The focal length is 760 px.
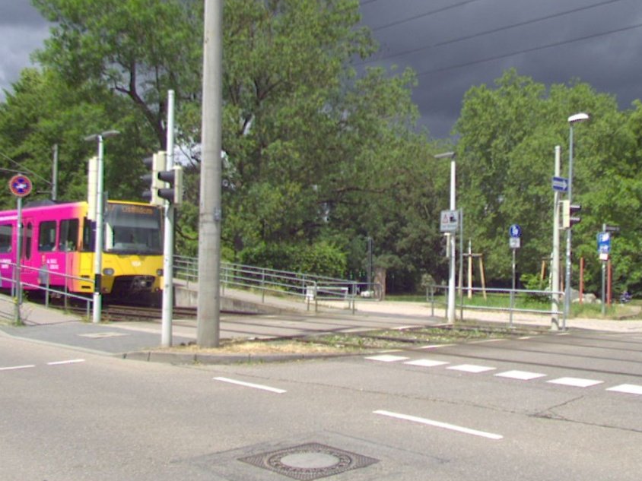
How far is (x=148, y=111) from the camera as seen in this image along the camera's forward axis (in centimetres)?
3339

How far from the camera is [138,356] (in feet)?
37.2

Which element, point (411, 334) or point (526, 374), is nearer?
point (526, 374)

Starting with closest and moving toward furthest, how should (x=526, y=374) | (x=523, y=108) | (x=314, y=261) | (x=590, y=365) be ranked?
(x=526, y=374) → (x=590, y=365) → (x=314, y=261) → (x=523, y=108)

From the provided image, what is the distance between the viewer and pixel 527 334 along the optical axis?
1623cm

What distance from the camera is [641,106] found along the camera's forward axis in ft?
237

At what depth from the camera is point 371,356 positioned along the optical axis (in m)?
11.4

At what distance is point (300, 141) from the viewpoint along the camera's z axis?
39.0 meters

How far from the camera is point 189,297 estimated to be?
86.8ft

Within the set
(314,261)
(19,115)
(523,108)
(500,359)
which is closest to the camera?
(500,359)

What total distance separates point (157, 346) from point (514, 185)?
220 ft

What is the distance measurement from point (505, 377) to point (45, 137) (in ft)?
132

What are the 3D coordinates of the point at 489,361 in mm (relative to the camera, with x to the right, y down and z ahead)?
(2469, 1723, 11022)

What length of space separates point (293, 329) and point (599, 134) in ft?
196

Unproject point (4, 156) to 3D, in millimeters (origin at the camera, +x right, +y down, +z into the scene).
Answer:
(-17810, -4588, 43260)

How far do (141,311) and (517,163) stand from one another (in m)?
49.0

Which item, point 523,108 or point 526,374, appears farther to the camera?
point 523,108

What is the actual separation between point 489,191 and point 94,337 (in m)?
63.1

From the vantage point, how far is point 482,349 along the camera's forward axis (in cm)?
1258

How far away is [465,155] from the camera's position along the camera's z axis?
71.9 meters

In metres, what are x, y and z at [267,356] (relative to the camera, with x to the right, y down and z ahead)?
(-0.78, 1.65, 11.14)

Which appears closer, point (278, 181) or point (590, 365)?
point (590, 365)

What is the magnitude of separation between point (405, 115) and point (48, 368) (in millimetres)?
38647
